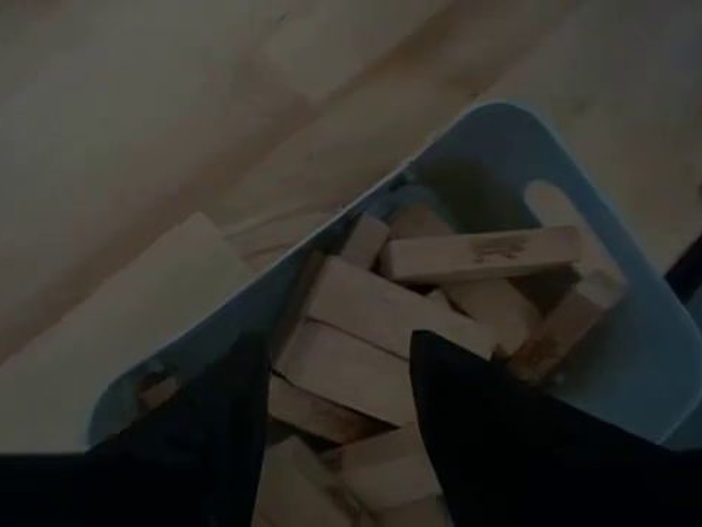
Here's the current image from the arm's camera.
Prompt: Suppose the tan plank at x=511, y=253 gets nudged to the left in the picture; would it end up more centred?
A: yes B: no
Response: A

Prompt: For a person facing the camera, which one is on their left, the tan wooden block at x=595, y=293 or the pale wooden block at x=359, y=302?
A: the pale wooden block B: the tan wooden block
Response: B

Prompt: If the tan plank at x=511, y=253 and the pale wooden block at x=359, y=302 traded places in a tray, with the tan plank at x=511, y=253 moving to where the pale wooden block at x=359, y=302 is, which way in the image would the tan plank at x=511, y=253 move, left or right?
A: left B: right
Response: A

